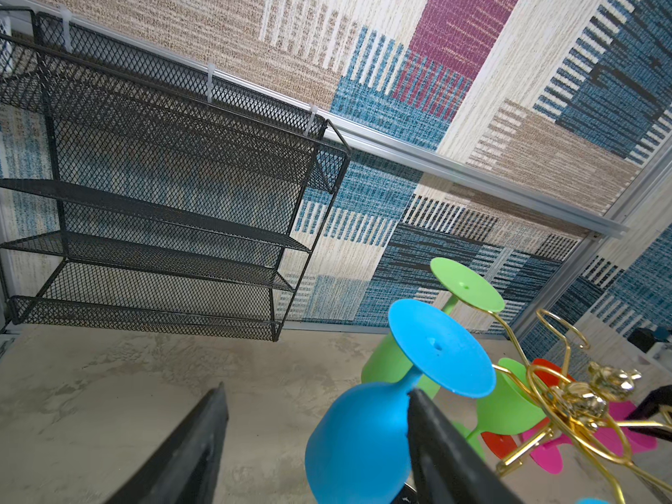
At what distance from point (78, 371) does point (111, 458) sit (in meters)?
0.13

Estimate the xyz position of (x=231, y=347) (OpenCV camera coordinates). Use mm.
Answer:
(-189, 159, 496)

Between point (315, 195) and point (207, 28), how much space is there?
0.27 meters

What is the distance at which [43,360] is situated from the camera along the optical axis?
362mm

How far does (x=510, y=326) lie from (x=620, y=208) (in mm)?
399

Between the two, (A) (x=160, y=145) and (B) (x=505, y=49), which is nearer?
(A) (x=160, y=145)

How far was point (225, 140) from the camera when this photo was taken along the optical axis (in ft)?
1.18

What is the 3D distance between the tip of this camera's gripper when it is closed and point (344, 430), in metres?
0.16

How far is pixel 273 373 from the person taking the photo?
0.49 meters

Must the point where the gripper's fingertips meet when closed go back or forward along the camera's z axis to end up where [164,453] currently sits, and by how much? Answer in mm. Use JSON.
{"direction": "back", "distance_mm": 33}

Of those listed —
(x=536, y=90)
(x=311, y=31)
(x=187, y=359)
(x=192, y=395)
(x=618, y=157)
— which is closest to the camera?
(x=311, y=31)

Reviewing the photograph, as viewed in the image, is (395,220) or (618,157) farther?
(618,157)

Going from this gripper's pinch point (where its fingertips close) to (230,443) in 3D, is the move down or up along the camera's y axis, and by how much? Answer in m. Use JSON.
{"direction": "down", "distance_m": 0.193}

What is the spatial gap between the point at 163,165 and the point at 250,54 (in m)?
0.19

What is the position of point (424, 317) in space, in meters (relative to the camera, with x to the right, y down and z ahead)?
(0.065, 0.046, 0.217)

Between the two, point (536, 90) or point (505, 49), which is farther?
point (536, 90)

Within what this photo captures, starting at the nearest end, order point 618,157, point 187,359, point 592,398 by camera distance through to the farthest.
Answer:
point 592,398
point 187,359
point 618,157

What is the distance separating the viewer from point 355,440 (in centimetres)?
22.1

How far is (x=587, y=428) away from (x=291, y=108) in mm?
405

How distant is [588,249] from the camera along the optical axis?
0.79m

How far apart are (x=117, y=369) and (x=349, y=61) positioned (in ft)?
1.74

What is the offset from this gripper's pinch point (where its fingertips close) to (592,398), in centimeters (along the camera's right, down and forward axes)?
(18.3, 4.6, 11.6)

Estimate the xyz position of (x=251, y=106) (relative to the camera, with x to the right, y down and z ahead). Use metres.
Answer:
(-0.112, -0.177, 0.356)

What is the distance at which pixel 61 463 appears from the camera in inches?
11.65

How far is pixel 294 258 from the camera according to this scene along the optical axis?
0.56m

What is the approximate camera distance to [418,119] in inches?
18.65

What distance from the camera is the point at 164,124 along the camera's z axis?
1.081 ft
